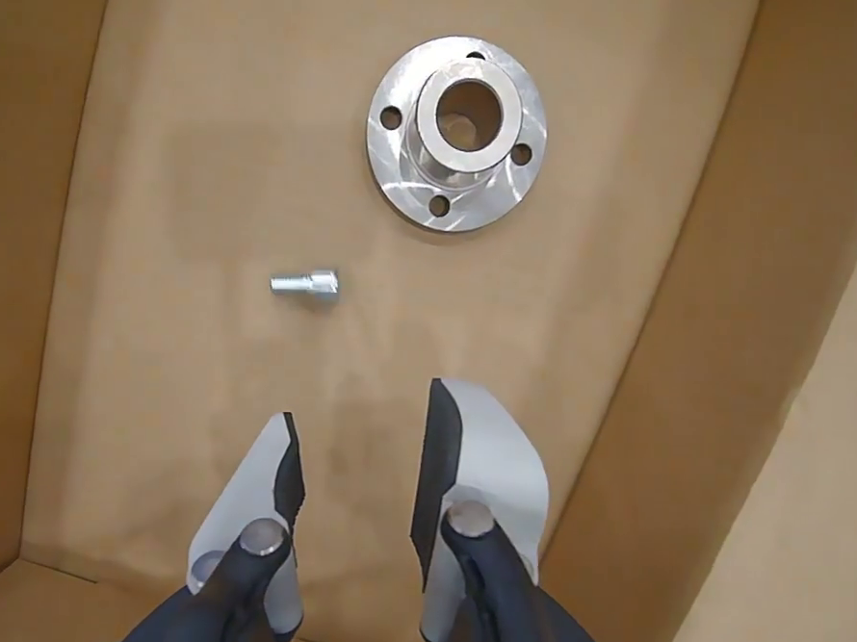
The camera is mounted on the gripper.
Prompt: Distance of the round metal flange located at column 454, row 119 from the lens, in m?
Response: 0.139

Prompt: Not the length, the width: how wide is the round metal flange located at column 454, row 119, in m?
Response: 0.056

